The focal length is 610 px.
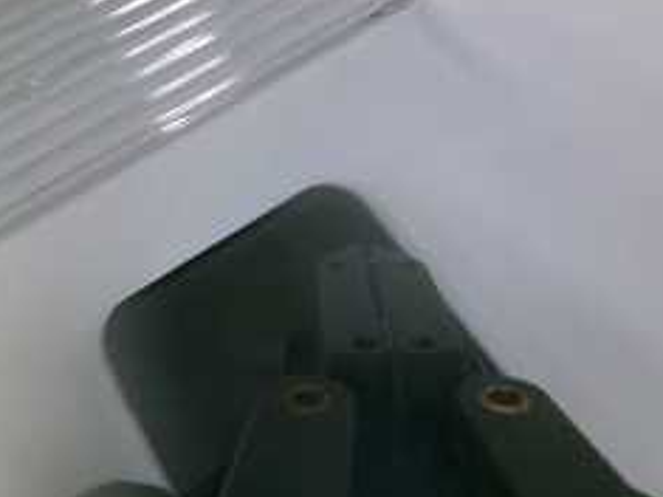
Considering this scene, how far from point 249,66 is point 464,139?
0.070m

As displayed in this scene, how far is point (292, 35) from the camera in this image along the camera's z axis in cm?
19.5

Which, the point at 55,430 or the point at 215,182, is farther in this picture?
the point at 215,182

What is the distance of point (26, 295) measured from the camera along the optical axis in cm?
16.4

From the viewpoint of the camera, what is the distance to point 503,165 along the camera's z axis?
0.171 meters

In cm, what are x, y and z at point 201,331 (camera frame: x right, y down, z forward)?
(-3.3, 2.1, 15.3)

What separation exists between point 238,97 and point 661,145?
12.1 centimetres

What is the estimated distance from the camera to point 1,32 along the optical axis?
207 millimetres

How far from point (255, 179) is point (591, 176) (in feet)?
0.302

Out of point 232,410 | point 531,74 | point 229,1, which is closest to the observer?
point 232,410

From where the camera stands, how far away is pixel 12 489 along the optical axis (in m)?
0.142

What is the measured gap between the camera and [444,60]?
188 millimetres

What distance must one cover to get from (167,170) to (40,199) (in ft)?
0.126

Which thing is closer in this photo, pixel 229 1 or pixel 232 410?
pixel 232 410

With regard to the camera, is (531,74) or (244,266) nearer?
(244,266)

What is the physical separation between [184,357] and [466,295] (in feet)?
0.237

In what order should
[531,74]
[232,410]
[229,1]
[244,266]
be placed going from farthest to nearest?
[229,1], [531,74], [244,266], [232,410]

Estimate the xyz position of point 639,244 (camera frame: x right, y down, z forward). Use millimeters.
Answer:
(78, -1, 159)

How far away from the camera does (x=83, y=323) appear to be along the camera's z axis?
15.9cm

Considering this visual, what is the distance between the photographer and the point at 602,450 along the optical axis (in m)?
0.138

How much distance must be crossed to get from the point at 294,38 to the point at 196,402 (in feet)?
0.384

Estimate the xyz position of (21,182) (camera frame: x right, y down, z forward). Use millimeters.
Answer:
(-93, -20, 180)

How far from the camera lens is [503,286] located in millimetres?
156
